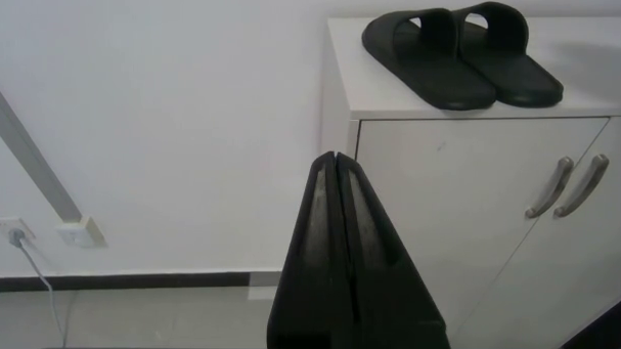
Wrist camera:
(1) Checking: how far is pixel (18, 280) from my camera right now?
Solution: Roughly 71.1 cm.
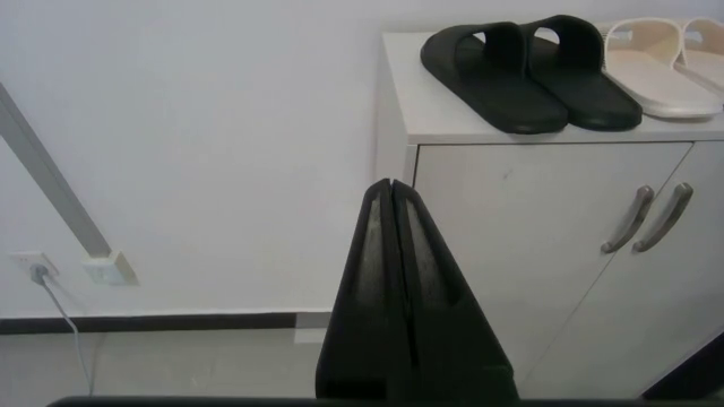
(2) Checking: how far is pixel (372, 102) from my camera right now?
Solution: Roughly 45.9 cm.
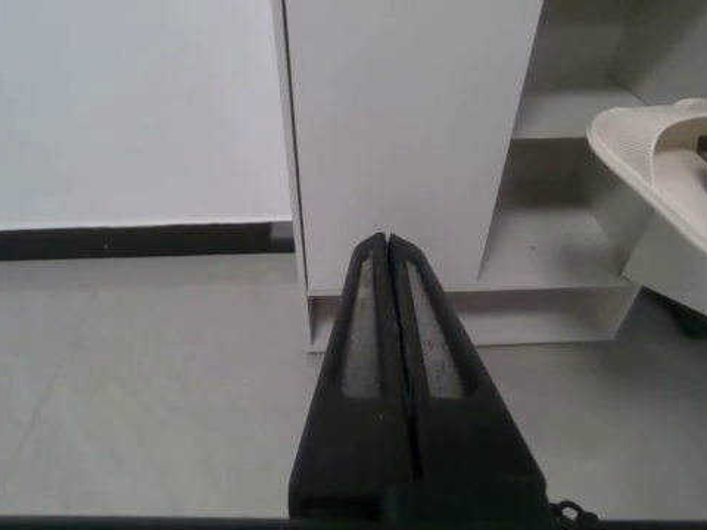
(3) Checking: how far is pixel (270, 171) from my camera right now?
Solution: Roughly 67.3 cm.
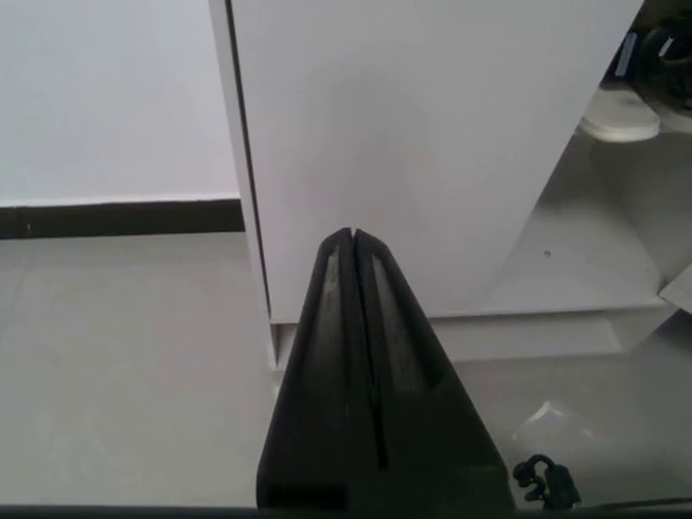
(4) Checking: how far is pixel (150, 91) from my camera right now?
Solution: Roughly 45.9 cm.
